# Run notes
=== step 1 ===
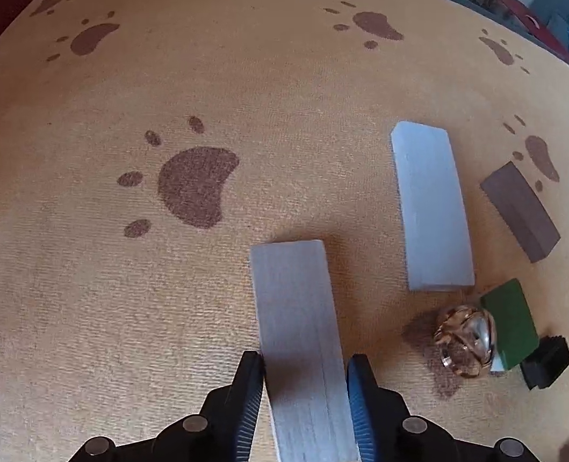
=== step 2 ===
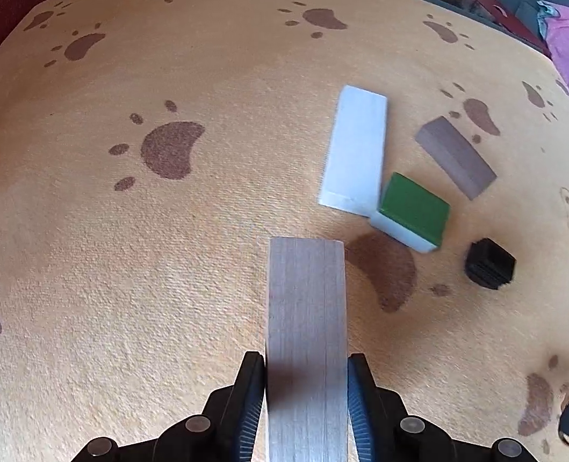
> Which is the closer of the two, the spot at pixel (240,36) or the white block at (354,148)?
the white block at (354,148)
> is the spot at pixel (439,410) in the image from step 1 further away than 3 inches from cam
yep
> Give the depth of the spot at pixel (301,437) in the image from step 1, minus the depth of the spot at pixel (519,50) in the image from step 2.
-9.4 inches
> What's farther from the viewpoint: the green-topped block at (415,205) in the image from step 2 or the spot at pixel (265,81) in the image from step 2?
the spot at pixel (265,81) in the image from step 2
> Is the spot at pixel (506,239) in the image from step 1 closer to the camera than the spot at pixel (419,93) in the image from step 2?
yep
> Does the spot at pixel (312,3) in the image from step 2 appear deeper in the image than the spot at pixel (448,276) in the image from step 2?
yep
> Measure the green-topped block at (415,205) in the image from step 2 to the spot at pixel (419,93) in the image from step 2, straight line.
approx. 4.9 inches
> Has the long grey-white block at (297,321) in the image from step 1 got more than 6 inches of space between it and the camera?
nope
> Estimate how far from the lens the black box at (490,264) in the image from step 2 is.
approx. 6.2 inches
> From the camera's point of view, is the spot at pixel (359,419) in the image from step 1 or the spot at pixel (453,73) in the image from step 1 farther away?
the spot at pixel (453,73) in the image from step 1
